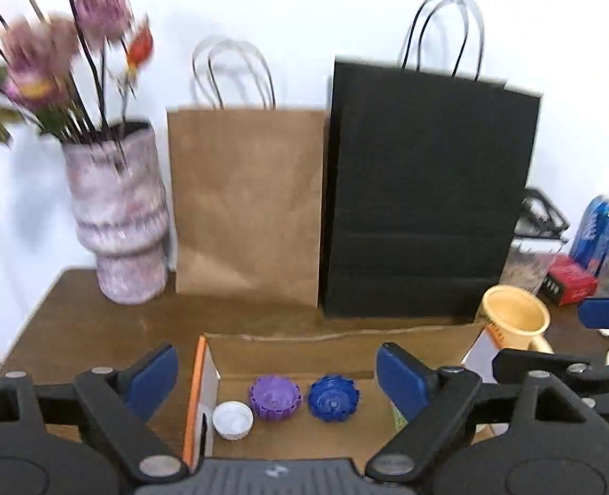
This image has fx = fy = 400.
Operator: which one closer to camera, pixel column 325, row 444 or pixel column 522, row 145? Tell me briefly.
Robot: pixel column 325, row 444
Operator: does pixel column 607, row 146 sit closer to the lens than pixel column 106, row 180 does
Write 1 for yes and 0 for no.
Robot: 0
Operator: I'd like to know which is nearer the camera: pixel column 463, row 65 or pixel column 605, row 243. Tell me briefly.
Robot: It looks like pixel column 463, row 65 is nearer.
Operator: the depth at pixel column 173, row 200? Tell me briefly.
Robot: Roughly 53.4 centimeters.
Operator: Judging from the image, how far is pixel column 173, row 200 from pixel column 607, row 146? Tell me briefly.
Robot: They're about 74.2 centimeters apart.
